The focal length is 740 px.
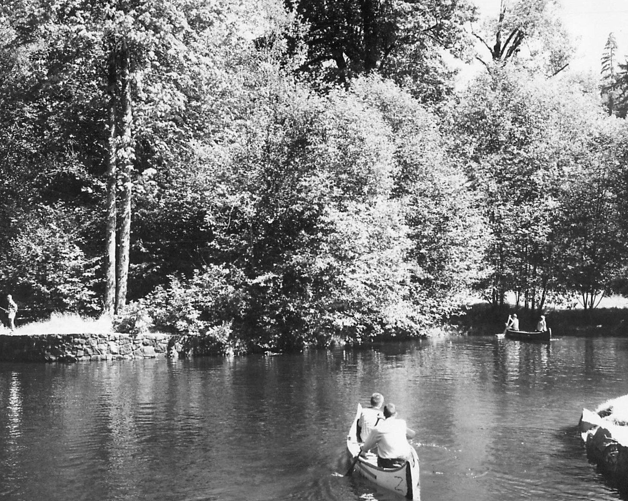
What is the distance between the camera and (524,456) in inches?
586

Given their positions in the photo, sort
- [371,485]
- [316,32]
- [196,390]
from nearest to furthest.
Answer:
[371,485] < [196,390] < [316,32]

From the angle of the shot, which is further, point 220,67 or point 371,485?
point 220,67

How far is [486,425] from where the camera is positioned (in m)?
17.6

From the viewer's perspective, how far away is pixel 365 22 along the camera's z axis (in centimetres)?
4975

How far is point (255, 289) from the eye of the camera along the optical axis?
3372 centimetres

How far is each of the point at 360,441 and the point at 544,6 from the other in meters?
48.3

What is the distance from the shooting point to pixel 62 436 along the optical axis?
16.5 metres

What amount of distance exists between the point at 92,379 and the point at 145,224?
558 inches

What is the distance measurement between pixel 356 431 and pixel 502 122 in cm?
3705

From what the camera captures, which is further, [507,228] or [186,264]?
[507,228]

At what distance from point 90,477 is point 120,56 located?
25.6 meters

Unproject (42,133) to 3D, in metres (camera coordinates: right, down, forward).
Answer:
(-14.81, -6.38, 40.42)

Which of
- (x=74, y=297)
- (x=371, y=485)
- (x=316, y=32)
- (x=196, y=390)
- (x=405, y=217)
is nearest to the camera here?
(x=371, y=485)

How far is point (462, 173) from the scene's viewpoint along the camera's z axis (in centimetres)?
4468

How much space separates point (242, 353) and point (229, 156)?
9304 millimetres

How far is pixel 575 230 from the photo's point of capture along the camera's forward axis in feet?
156

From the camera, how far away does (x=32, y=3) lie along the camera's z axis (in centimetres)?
3340

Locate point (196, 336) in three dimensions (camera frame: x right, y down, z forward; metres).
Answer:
(-5.16, 3.77, 32.36)

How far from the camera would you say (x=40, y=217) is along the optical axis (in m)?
36.4

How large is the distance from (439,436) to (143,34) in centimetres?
2348

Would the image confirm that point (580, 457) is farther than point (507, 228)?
No

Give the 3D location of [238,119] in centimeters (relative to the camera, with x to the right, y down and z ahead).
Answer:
(-389, -673, 3819)
